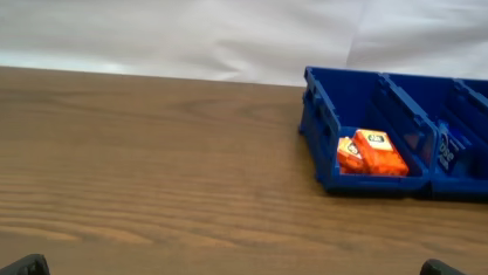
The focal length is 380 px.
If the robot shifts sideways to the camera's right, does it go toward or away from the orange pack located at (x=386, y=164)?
toward

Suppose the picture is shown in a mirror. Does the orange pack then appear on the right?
no

